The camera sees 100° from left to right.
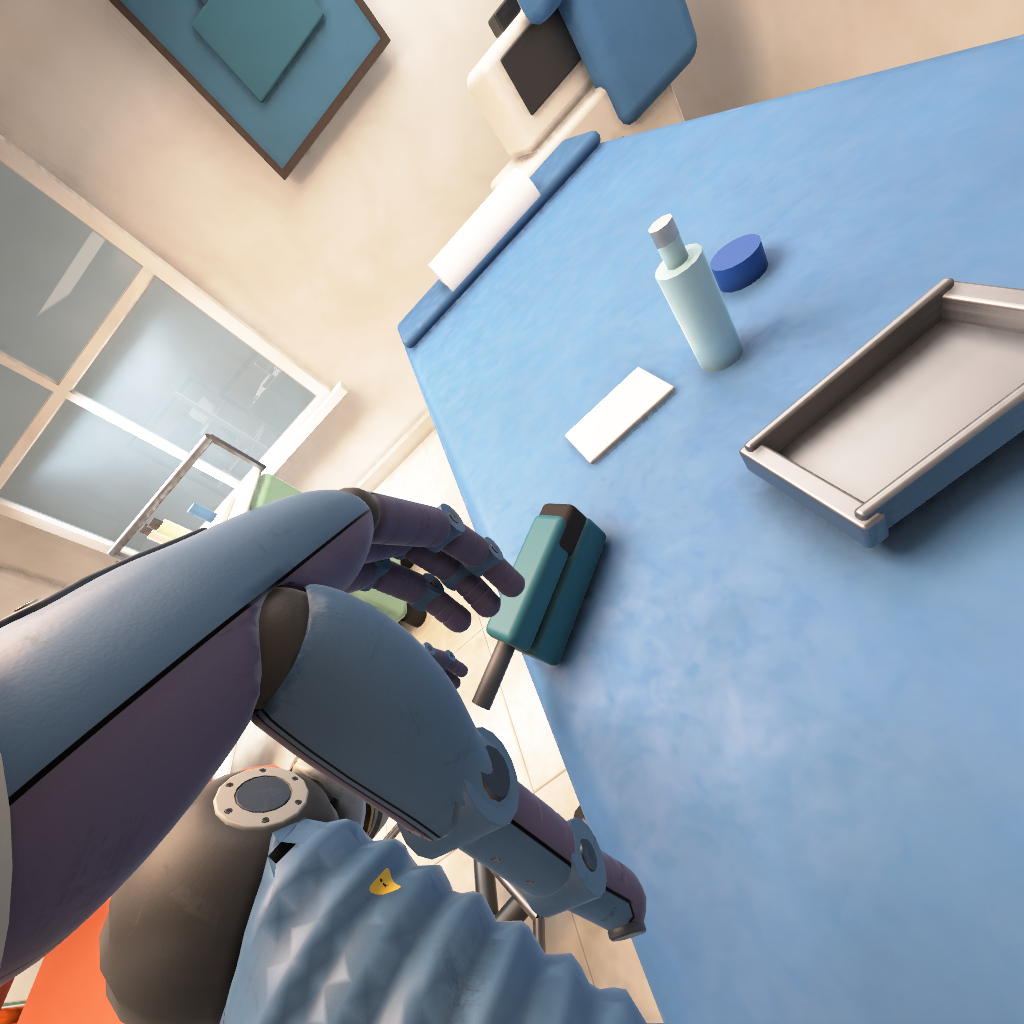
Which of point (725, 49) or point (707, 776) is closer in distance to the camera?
point (707, 776)

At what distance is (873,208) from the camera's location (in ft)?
1.838

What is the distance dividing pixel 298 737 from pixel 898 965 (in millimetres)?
392

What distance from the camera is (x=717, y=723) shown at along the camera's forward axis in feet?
1.228

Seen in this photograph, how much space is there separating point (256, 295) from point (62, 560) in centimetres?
221.4

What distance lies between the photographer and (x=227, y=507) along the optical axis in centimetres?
165.9

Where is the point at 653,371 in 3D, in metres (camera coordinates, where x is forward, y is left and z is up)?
(0.674, -0.223, 0.221)

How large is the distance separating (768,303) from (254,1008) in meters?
0.772

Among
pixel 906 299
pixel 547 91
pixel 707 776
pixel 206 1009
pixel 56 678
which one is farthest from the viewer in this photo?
pixel 547 91

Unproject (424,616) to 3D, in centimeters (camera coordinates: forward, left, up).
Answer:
(192.5, 39.3, -47.0)

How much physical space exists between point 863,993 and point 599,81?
2.380m

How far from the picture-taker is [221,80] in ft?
5.955

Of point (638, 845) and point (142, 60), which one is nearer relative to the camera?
point (638, 845)

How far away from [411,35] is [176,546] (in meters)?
2.921

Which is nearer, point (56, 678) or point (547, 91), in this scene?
point (56, 678)

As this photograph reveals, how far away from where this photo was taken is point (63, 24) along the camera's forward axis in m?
1.676

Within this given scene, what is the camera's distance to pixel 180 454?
2.549 m

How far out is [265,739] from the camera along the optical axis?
7.480 ft

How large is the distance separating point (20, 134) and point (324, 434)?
170.8cm

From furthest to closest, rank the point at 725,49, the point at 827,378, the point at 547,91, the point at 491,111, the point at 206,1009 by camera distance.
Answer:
the point at 725,49 > the point at 491,111 > the point at 547,91 > the point at 827,378 > the point at 206,1009

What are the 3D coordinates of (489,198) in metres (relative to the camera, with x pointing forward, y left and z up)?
(1.509, 0.079, 1.105)

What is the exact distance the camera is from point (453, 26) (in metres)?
1.989

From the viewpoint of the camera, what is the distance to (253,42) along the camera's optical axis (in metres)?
1.769
